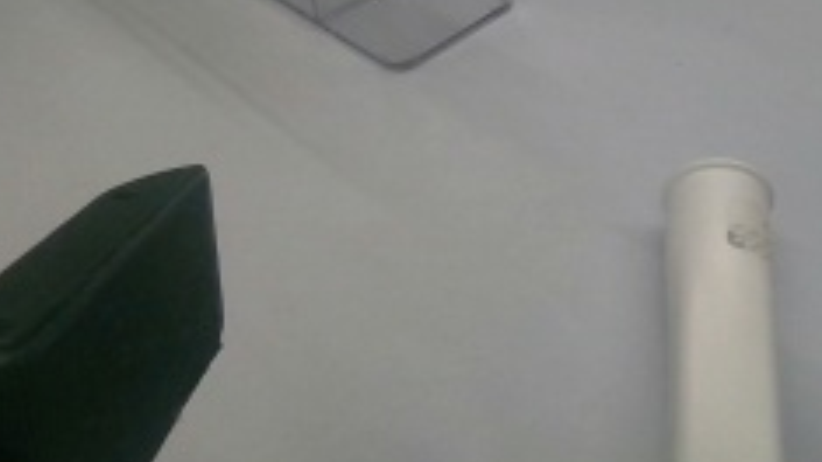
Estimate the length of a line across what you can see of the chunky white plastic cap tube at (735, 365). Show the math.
Real span ≈ 1.9 cm
Endpoints: (676, 365), (774, 365)
Span in pixels = 774 - 676 = 98 px
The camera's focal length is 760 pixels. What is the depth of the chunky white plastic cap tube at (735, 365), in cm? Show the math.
Distance from the camera = focal length * real span / span in pixels = 760 * 1.9 / 98 = 14.7 cm
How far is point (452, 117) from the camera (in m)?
0.234
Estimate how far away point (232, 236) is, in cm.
20.2
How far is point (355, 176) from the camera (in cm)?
21.6
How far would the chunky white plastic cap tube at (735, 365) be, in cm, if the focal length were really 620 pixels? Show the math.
Distance from the camera = focal length * real span / span in pixels = 620 * 1.9 / 98 = 12.0 cm
